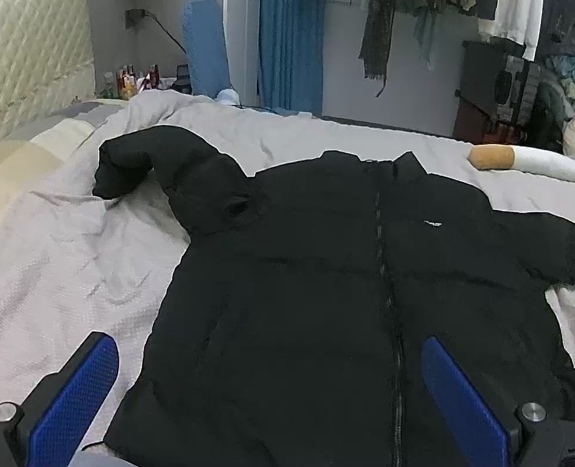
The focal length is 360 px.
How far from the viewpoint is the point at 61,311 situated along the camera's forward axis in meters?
0.420

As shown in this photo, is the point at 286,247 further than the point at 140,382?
Yes

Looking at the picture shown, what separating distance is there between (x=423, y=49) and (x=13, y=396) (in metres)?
2.067

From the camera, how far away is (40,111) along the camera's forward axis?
2.974 ft

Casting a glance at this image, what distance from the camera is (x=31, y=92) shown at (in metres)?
0.843

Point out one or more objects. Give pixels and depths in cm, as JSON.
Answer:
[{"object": "black puffer jacket", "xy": [336, 304], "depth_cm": 45.2}, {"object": "grey bedspread", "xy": [53, 262], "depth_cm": 47.6}, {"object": "cigarette-shaped pillow", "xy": [527, 163], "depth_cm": 87.8}]

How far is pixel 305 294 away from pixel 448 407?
38.1cm

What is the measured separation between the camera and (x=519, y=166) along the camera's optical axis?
88.2 centimetres

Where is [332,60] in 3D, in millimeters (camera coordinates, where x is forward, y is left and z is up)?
(2250, -314, 1160)

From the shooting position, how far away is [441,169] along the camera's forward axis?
865mm

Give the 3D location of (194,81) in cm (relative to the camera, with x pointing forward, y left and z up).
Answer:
(118.9, 32.6, 54.3)

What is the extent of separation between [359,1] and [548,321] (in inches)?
87.11

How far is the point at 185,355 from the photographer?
0.383 metres

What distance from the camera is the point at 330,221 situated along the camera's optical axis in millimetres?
613

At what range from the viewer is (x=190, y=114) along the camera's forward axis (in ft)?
3.313

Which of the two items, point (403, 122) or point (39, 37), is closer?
point (39, 37)

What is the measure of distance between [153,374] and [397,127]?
8.331 ft

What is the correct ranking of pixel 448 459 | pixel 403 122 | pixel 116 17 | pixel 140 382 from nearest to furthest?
pixel 448 459 → pixel 140 382 → pixel 116 17 → pixel 403 122
